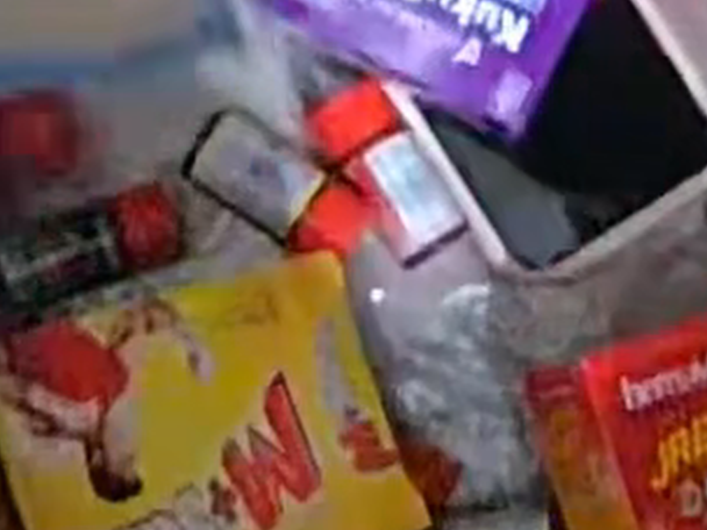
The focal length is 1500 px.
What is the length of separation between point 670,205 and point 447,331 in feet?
0.250

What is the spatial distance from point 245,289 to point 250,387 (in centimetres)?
2.4

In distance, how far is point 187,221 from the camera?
0.439 metres

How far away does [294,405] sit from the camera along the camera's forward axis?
35.7 cm

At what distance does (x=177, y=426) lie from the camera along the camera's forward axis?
37.2 cm

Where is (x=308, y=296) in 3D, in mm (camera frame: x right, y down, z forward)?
(-11, 8, 357)

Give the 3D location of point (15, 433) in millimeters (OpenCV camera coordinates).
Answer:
(-89, 44, 394)

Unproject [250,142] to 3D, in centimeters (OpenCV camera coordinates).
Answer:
(-3.0, -3.5, 43.4)

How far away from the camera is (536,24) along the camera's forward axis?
0.415 m

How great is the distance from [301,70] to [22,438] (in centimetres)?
13.5

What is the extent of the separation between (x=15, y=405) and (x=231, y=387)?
0.219ft

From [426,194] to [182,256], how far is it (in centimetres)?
7.3

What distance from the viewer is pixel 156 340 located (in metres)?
0.372

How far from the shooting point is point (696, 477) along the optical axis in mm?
398

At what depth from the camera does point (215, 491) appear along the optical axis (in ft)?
1.207

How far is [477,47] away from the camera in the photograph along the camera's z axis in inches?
16.28

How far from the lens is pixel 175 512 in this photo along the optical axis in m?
0.373

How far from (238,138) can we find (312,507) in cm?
12.1
